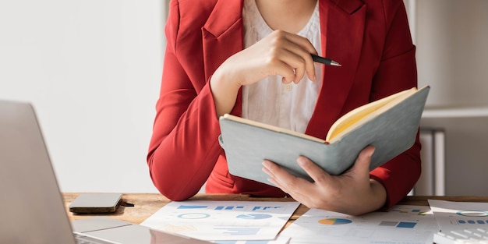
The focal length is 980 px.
**Question:** Tell me the actual length of the gray notebook cover at x=323, y=155. In cm, please.
**Answer:** Approx. 25cm.

**Question:** Range to the gray notebook cover at x=323, y=155, in cm?
**Answer:** Approx. 123cm.

**Question:** Determine the physical width of the black pen at x=325, y=61. In cm, please.
**Answer:** Approx. 1cm.

**Question:** How much distance separates the camera from the black pen at x=325, y=61, in cm?
**Answer:** Approx. 137cm.

